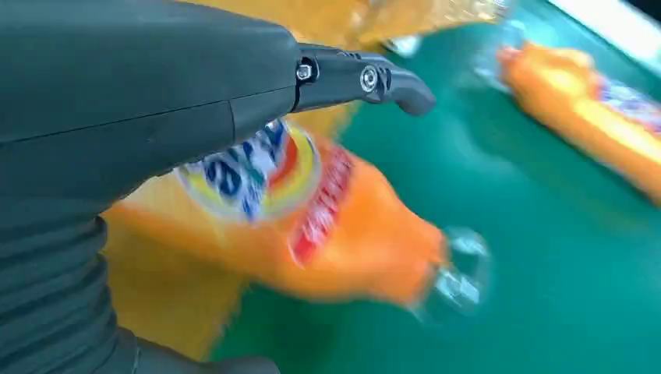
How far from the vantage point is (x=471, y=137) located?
0.982ft

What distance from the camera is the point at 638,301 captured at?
25.9cm

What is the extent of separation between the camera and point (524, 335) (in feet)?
0.70

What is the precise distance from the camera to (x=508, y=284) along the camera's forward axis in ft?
0.76

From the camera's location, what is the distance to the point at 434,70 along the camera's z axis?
0.34m

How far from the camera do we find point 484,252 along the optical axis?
23.7cm

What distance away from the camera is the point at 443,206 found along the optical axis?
24.7 centimetres

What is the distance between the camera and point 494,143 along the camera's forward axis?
305 mm

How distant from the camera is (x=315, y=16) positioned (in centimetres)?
30.0
